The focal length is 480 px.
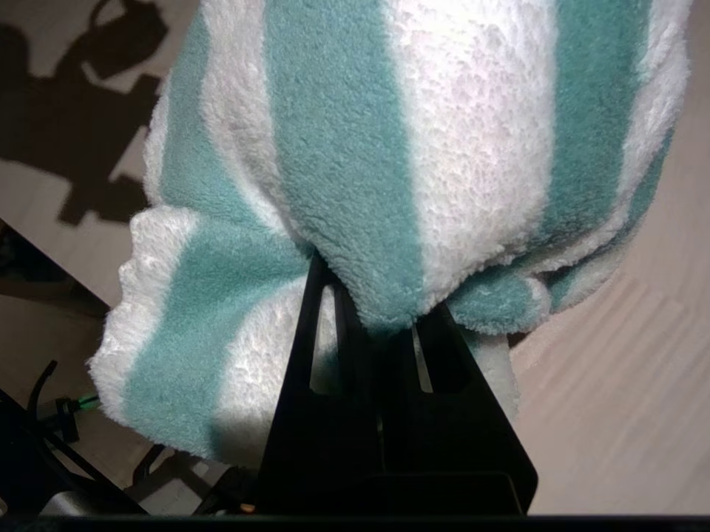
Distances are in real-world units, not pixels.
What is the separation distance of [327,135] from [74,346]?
4.137 feet

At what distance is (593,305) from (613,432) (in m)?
0.064

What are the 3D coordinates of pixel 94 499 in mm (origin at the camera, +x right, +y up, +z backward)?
(-208, -187, -364)

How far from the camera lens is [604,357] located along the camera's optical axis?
0.812 ft

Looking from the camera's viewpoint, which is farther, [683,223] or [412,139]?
[683,223]

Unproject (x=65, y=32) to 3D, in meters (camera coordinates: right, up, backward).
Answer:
(-0.214, 0.173, -0.337)

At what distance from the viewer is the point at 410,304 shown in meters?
0.101

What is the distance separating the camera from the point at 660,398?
24.1 cm

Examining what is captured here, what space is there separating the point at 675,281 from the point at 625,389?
63mm

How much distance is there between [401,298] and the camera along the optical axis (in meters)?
0.101

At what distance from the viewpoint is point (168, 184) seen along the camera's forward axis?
12.6 centimetres

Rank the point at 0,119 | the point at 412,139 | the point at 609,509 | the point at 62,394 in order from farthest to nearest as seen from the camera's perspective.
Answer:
1. the point at 62,394
2. the point at 0,119
3. the point at 609,509
4. the point at 412,139

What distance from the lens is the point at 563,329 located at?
9.92 inches

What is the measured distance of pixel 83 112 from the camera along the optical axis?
12.80 inches

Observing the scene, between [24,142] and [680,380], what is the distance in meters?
0.438

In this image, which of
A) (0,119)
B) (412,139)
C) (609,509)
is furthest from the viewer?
(0,119)

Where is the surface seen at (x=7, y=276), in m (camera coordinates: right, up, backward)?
(-0.669, -0.021, -0.873)

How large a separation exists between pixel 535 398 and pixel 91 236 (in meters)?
0.289

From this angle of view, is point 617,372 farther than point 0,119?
No

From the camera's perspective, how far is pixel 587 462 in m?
0.238

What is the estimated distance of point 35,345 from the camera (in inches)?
44.74

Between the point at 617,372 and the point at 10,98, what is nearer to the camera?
the point at 617,372

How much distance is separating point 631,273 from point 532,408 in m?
0.089
